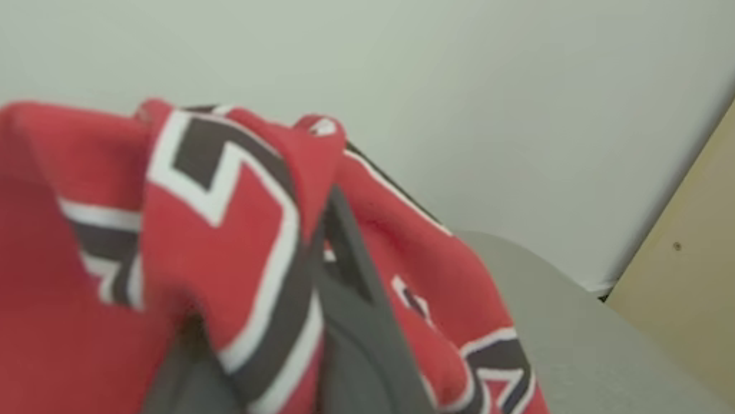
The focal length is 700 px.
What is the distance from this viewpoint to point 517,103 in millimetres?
834

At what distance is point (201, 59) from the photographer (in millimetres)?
550

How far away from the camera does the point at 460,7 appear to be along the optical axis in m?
0.697

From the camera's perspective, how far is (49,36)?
0.460 meters

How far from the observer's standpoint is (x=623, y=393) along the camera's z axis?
0.574 m

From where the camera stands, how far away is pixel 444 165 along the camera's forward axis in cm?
81.8

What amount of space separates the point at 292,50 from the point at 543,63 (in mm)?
346

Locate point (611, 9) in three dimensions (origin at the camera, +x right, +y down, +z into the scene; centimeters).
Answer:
(28.2, -23.1, 84.2)

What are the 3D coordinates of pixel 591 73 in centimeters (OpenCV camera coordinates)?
(27.1, -16.4, 88.5)

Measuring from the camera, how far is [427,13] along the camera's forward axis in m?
0.676

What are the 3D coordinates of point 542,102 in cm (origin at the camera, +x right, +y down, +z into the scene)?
(20.7, -12.6, 86.2)

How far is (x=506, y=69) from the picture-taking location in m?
0.792

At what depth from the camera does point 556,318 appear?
2.105ft
